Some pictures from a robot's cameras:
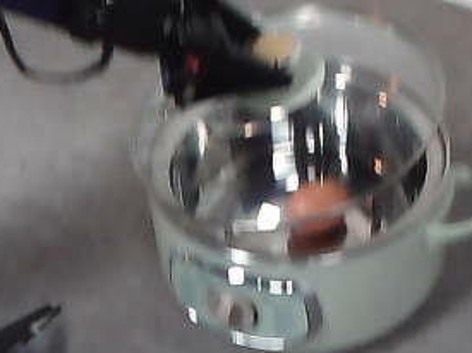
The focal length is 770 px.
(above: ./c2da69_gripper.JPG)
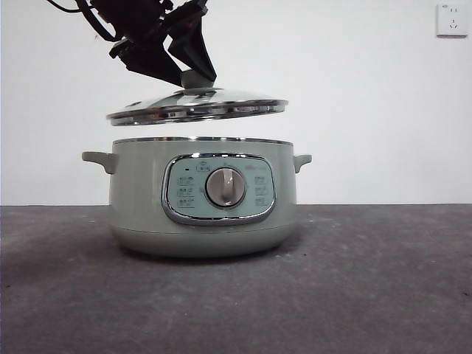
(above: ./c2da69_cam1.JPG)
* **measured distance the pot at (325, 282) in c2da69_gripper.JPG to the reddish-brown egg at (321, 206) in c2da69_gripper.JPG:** 11.9 cm.
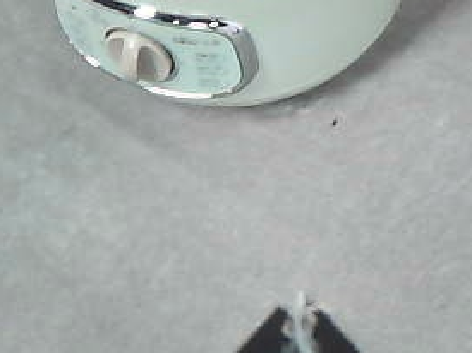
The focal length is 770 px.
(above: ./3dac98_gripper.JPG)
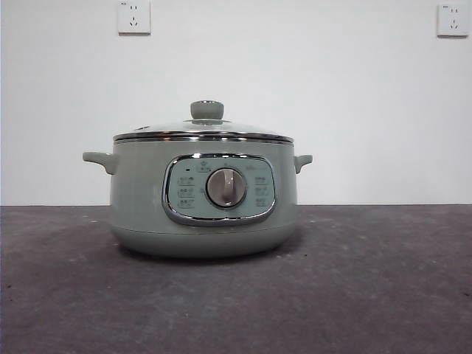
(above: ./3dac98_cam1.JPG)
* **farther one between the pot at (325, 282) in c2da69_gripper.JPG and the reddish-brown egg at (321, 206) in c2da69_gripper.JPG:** The reddish-brown egg.
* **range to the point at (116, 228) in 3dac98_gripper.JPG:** 48.7 cm.
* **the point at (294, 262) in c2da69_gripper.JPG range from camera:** 52.5 cm.
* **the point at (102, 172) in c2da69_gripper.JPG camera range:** 79.7 cm.
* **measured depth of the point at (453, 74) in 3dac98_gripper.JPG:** 51.0 cm.
